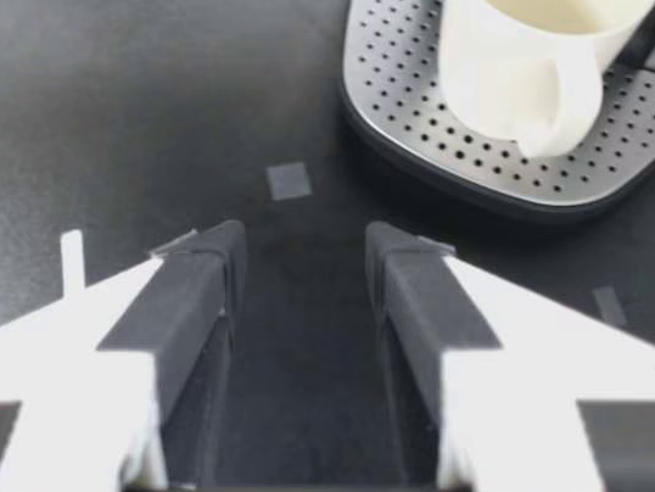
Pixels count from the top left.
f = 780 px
The distance from the camera to point [643, 78] is 37 centimeters.
Point [313, 12] lies at a distance from point [175, 194] of about 13 centimeters.
The z-distance from the camera to point [89, 228] is 36 centimeters.
The distance from the camera to point [340, 231] comes out to 37 centimeters.
Measured from the camera, point [313, 12] is 42 centimeters away.
Point [175, 194] has a depth from the camera of 37 centimeters.
The depth at point [227, 470] is 32 centimeters.
